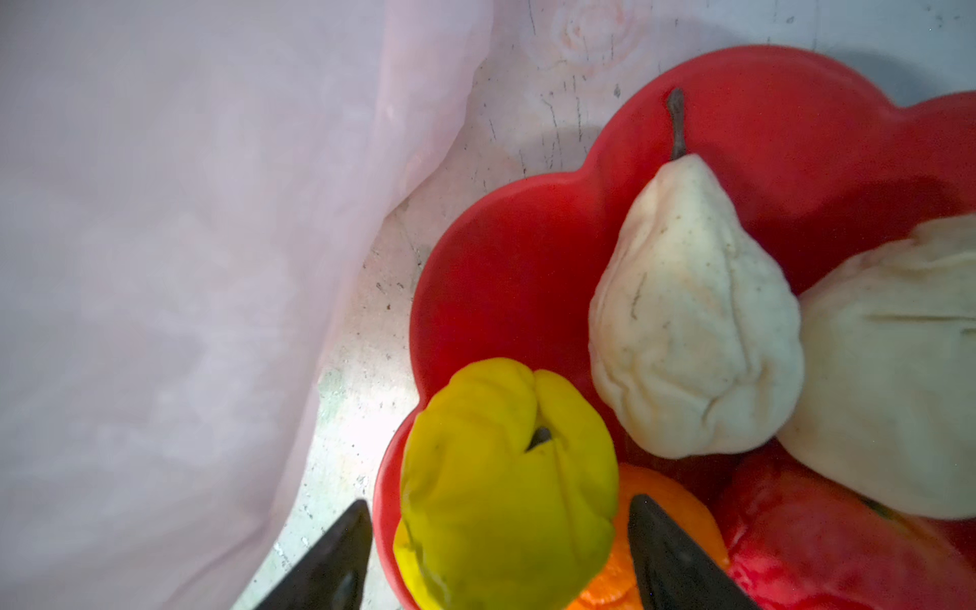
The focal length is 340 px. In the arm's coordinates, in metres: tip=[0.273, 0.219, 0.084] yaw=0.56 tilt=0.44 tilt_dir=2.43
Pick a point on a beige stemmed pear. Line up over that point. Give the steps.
Beige stemmed pear: at (693, 327)
Where the gripper would land: (492, 508)
Offset right in the picture ≈ 0.054 m
Offset up in the picture ≈ 0.047 m
Picture right, in the arm's axes = (cos(yaw), sin(yaw)) = (cos(0.56), sin(0.56)) = (0.847, 0.531)
Picture up, in the arm's axes = (-sin(yaw), cos(yaw)) = (-0.531, 0.847)
Move = offset right * picture right + offset up * picture up = 0.054 * (0.847, 0.531) + 0.047 * (-0.531, 0.847) = (0.021, 0.068) m
Target = tip + move = (0.273, 0.219) + (0.021, 0.068) = (0.294, 0.287) m
Length of the move = sqrt(0.021^2 + 0.068^2) = 0.071 m
Lined up already (within 0.02 m)? 0.071 >= 0.02, so no
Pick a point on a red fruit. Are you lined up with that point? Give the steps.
Red fruit: at (824, 538)
Where the gripper would land: (492, 508)
Offset right in the picture ≈ 0.093 m
Offset up in the picture ≈ -0.008 m
Picture right, in the arm's axes = (cos(yaw), sin(yaw)) = (cos(0.56), sin(0.56)) = (0.847, 0.531)
Picture up, in the arm's axes = (-sin(yaw), cos(yaw)) = (-0.531, 0.847)
Move = offset right * picture right + offset up * picture up = 0.093 * (0.847, 0.531) + (-0.008) * (-0.531, 0.847) = (0.083, 0.043) m
Target = tip + move = (0.273, 0.219) + (0.083, 0.043) = (0.356, 0.262) m
Length of the move = sqrt(0.083^2 + 0.043^2) = 0.093 m
Lined up (within 0.02 m)? 0.093 >= 0.02, so no
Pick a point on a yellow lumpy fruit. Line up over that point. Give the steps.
Yellow lumpy fruit: at (501, 486)
Where the gripper would land: (492, 508)
Offset right in the picture ≈ 0.004 m
Offset up in the picture ≈ 0.012 m
Picture right, in the arm's axes = (cos(yaw), sin(yaw)) = (cos(0.56), sin(0.56)) = (0.847, 0.531)
Picture up, in the arm's axes = (-sin(yaw), cos(yaw)) = (-0.531, 0.847)
Move = offset right * picture right + offset up * picture up = 0.004 * (0.847, 0.531) + 0.012 * (-0.531, 0.847) = (-0.003, 0.012) m
Target = tip + move = (0.273, 0.219) + (-0.003, 0.012) = (0.270, 0.231) m
Length of the move = sqrt((-0.003)^2 + 0.012^2) = 0.012 m
Lined up already (within 0.02 m)? 0.012 < 0.02, so yes
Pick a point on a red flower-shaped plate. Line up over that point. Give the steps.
Red flower-shaped plate: at (501, 275)
Where the gripper would land: (492, 508)
Offset right in the picture ≈ -0.001 m
Offset up in the picture ≈ 0.062 m
Picture right, in the arm's axes = (cos(yaw), sin(yaw)) = (cos(0.56), sin(0.56)) = (0.847, 0.531)
Picture up, in the arm's axes = (-sin(yaw), cos(yaw)) = (-0.531, 0.847)
Move = offset right * picture right + offset up * picture up = -0.001 * (0.847, 0.531) + 0.062 * (-0.531, 0.847) = (-0.034, 0.052) m
Target = tip + move = (0.273, 0.219) + (-0.034, 0.052) = (0.239, 0.271) m
Length of the move = sqrt((-0.034)^2 + 0.052^2) = 0.062 m
Lined up already (within 0.02 m)? 0.062 >= 0.02, so no
